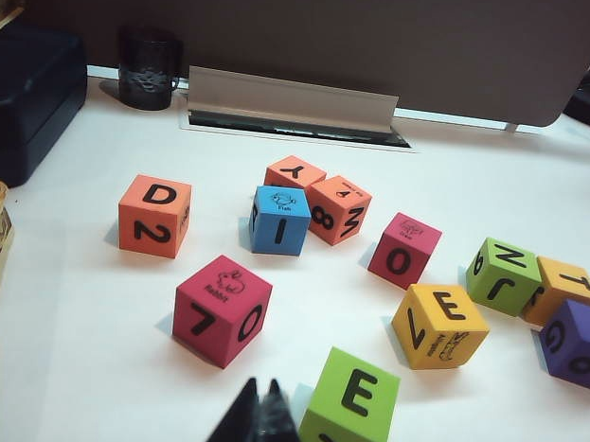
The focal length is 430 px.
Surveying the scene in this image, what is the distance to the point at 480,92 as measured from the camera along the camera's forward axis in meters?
0.85

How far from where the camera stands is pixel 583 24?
2.640 feet

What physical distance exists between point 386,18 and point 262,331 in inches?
23.16

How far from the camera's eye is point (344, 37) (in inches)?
28.35

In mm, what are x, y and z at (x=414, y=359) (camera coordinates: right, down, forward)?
(98, 113, 351)

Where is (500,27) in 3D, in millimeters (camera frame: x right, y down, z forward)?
(369, -347, 771)

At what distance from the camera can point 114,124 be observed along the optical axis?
585mm

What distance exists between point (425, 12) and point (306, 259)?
0.53 meters

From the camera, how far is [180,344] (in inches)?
12.88

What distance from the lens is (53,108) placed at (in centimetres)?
48.6

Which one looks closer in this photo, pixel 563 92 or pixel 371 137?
pixel 371 137

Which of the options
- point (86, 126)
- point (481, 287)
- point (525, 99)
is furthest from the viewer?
point (525, 99)

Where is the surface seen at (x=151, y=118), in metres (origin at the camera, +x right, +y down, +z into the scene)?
(-0.206, -0.146, 0.622)

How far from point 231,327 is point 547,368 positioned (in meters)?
0.29

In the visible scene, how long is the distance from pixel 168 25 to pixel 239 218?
1.195ft

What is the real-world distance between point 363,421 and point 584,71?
93.7 centimetres

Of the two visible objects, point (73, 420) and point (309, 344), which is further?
point (309, 344)

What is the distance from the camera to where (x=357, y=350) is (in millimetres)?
358

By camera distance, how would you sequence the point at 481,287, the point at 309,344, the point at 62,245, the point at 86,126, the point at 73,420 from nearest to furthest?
1. the point at 73,420
2. the point at 309,344
3. the point at 62,245
4. the point at 481,287
5. the point at 86,126

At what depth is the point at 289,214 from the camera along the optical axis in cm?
40.9

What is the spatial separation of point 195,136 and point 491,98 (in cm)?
61.0

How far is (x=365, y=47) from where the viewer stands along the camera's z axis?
2.425 feet

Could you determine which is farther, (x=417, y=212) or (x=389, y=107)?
(x=389, y=107)
